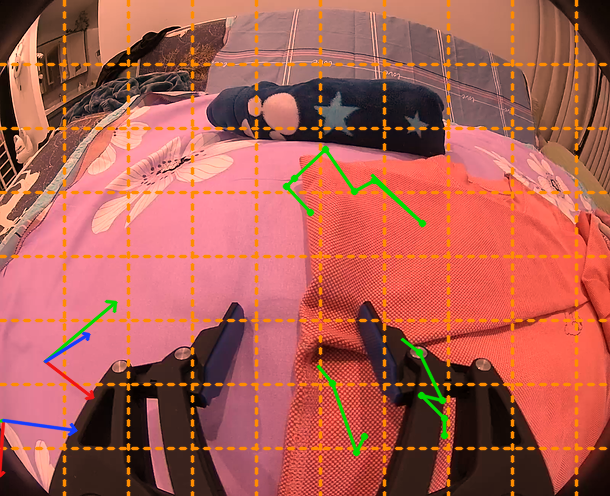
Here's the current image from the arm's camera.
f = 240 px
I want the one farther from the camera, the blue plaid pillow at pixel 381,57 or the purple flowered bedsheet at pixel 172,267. The blue plaid pillow
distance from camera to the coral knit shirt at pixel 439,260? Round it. 0.13 m
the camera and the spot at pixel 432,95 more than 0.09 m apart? Yes
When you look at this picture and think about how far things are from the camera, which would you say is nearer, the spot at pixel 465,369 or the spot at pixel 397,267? The spot at pixel 465,369
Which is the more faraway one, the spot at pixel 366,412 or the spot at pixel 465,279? The spot at pixel 465,279
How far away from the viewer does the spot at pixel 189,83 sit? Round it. 0.68 m
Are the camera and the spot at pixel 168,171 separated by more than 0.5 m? No
